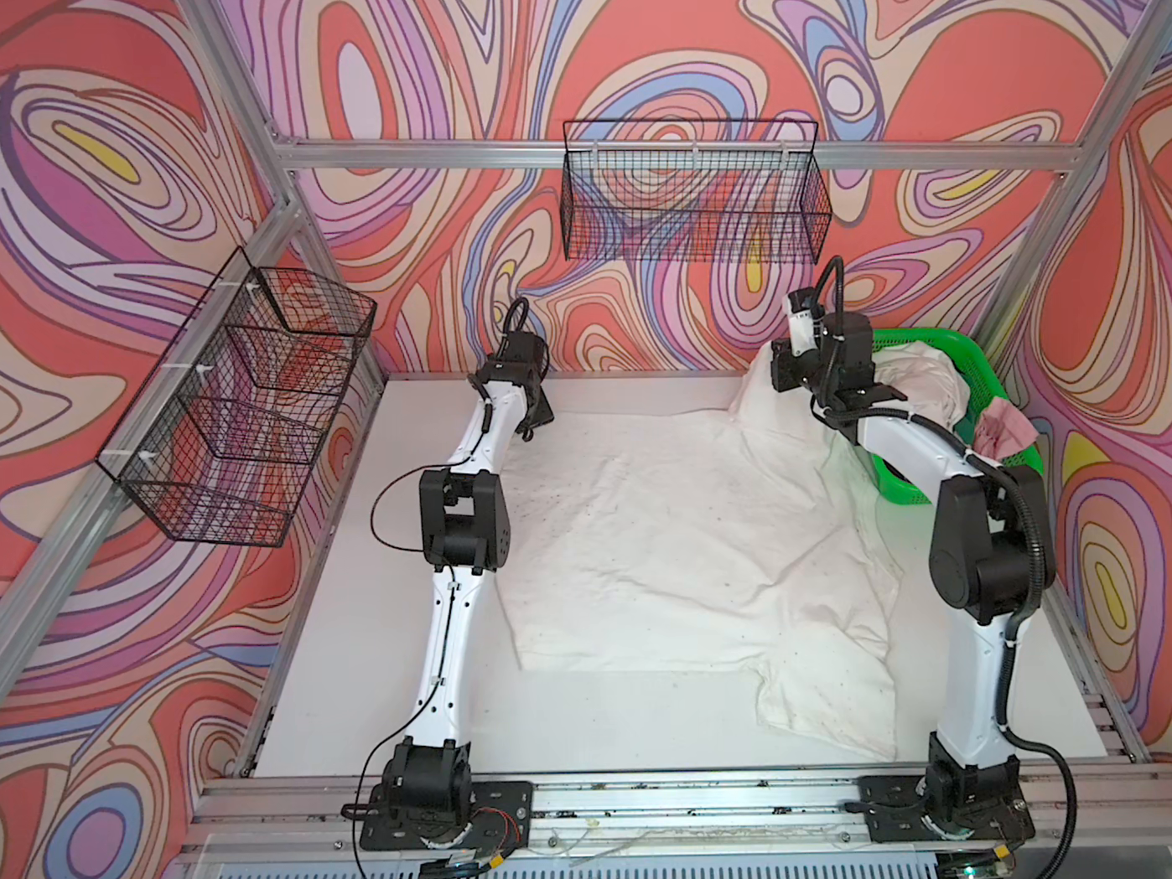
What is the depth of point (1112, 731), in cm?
83.7
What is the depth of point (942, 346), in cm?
117.9
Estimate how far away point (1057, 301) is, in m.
1.022
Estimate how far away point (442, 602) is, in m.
0.713
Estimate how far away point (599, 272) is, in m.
1.111
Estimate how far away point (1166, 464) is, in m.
0.793
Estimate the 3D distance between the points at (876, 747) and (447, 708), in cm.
53.9
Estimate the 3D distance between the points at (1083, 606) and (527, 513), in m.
0.892
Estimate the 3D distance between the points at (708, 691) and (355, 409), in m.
0.852
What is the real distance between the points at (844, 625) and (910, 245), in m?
0.657
